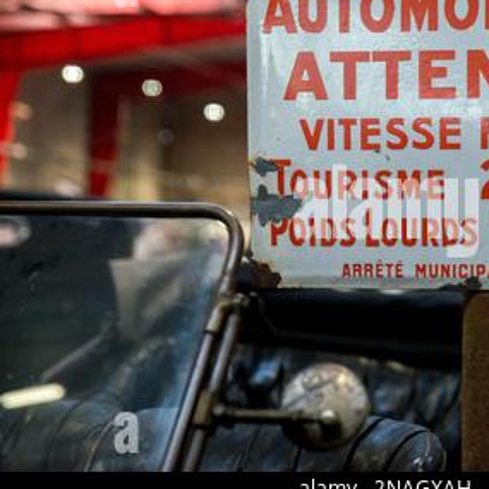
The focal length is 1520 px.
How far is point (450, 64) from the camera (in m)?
2.114
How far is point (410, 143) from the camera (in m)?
2.122
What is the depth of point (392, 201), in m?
2.124
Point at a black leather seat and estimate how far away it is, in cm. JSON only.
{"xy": [438, 400], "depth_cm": 349.9}
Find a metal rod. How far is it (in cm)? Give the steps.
Location: (488, 383)
Endpoints: (488, 292), (488, 470)
Size in pixels = 470 - 292 = 178 px
Real size ≈ 26.1 cm
Depth = focal length * real size / size in pixels = 1520 * 26.1 / 178 = 222.9 cm
